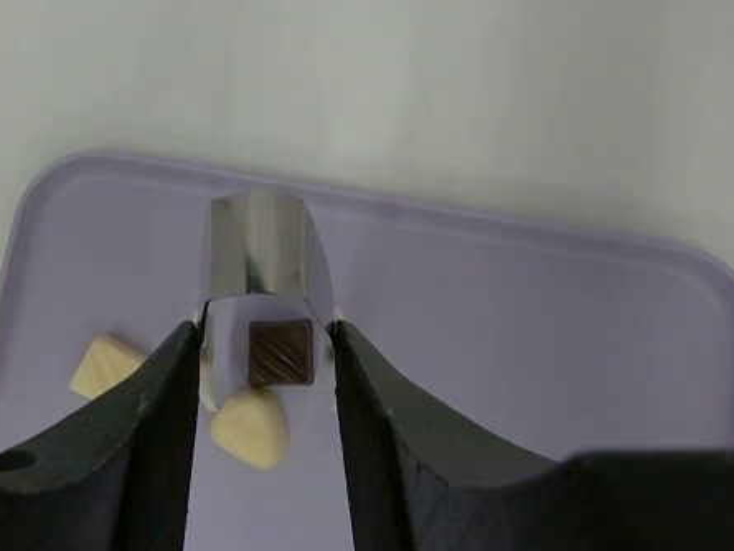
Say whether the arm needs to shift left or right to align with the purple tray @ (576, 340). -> right
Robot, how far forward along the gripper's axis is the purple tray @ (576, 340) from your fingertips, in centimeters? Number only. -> 6.0
